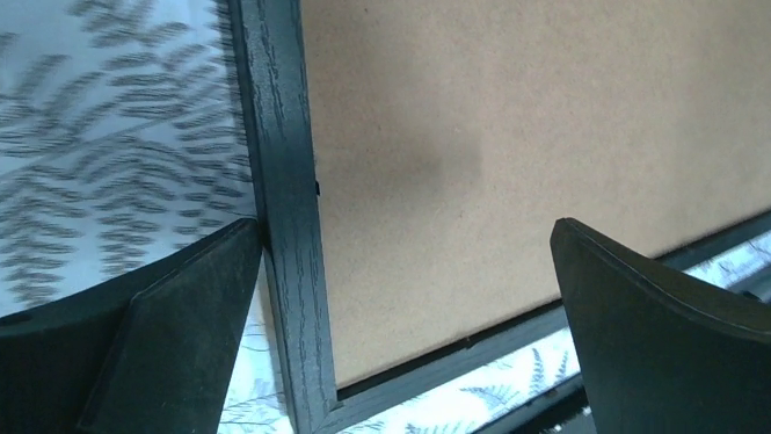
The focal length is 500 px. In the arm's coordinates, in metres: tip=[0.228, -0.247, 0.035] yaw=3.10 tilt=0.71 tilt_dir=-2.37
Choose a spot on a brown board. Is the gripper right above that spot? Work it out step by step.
Brown board: at (562, 71)
Where the gripper would land: (373, 194)
Error right in the picture ~ 0.080 m
Error up in the picture ~ 0.033 m
Picture right, in the arm's axes = (cos(yaw), sin(yaw)) = (cos(3.10), sin(3.10)) = (-0.999, 0.042)
Picture up, in the arm's axes = (-sin(yaw), cos(yaw)) = (-0.042, -0.999)
Move = error right * picture right + error up * picture up = 0.080 * (-0.999, 0.042) + 0.033 * (-0.042, -0.999) = (-0.081, -0.030) m
New position = tip + move = (0.228, -0.247) + (-0.081, -0.030) = (0.147, -0.277) m
Length of the move = sqrt((-0.081)**2 + (-0.030)**2) = 0.086 m
Lined up (within 0.02 m)? 0.086 >= 0.02, so no
